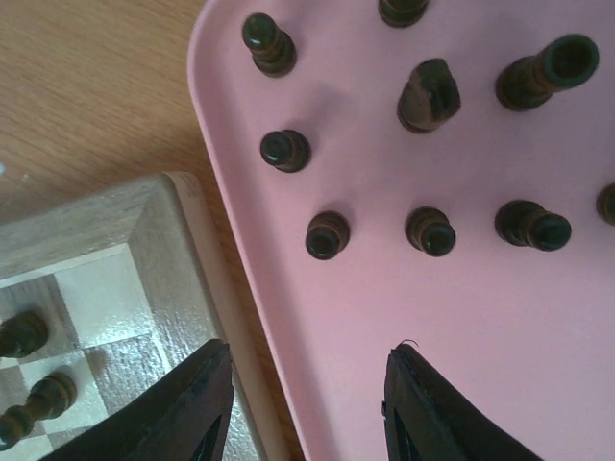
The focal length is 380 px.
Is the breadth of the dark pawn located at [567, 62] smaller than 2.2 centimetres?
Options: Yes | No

Yes

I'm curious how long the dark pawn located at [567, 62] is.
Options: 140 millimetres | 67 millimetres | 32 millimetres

32 millimetres

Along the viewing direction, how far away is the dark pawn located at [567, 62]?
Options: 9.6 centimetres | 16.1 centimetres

9.6 centimetres

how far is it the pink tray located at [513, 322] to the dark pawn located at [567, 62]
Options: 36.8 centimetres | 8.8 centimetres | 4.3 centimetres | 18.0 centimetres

8.8 centimetres

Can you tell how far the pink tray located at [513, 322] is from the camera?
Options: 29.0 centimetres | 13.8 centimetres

13.8 centimetres

